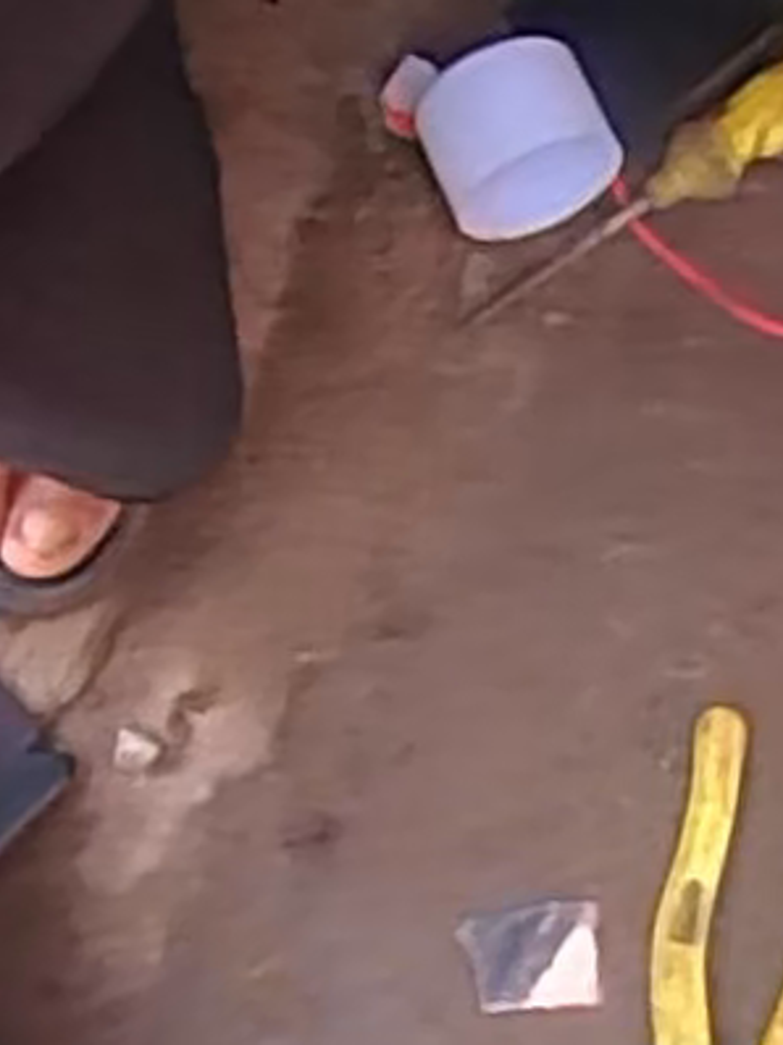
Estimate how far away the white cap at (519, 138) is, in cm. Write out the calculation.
Opposite edges: (477, 49), (558, 225)
Real size ≈ 6.5 cm
Size in pixels = sqrt((558 - 477)^2 + (225 - 49)^2) = 194 px
Focal length ≈ 1910 px
Distance from the camera = focal length * real size / size in pixels = 1910 * 6.5 / 194 = 64.0 cm
